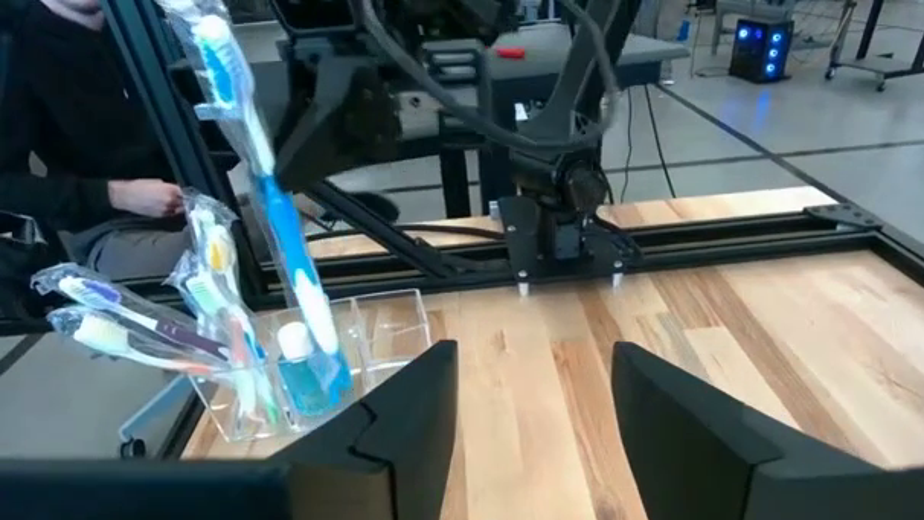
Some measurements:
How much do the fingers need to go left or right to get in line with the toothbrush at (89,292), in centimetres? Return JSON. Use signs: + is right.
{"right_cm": -26.2}
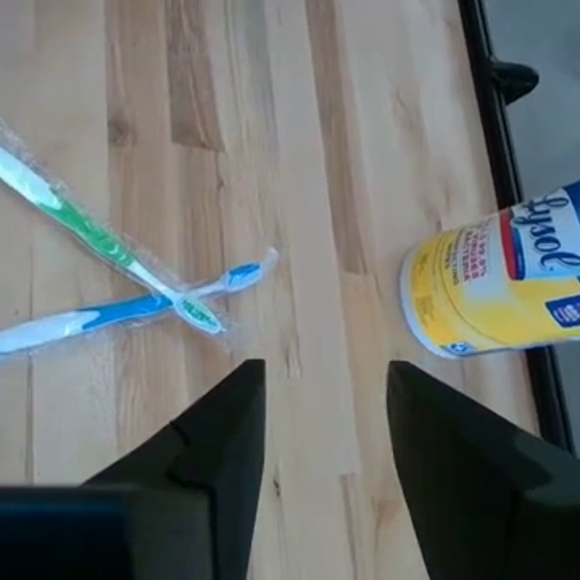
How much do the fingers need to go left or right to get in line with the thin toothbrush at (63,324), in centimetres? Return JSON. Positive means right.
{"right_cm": -12.8}
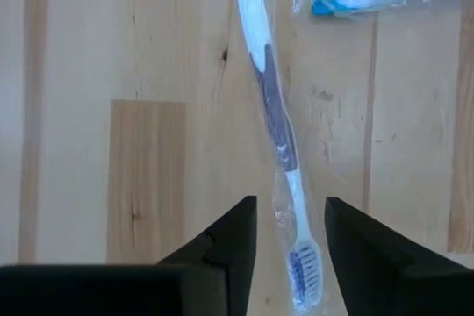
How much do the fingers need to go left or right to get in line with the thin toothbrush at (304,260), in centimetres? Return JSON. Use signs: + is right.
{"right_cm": 1.0}
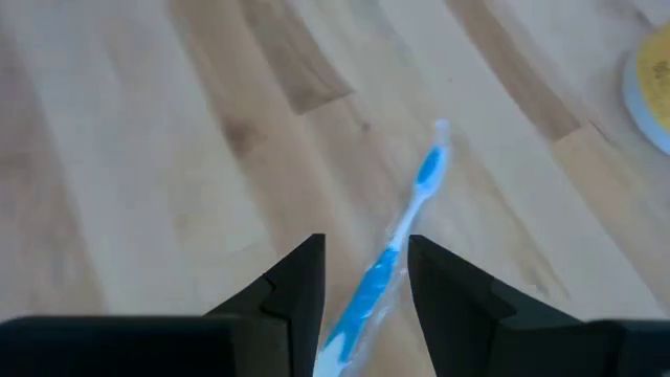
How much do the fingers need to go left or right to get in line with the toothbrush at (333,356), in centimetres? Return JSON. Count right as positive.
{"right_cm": -1.1}
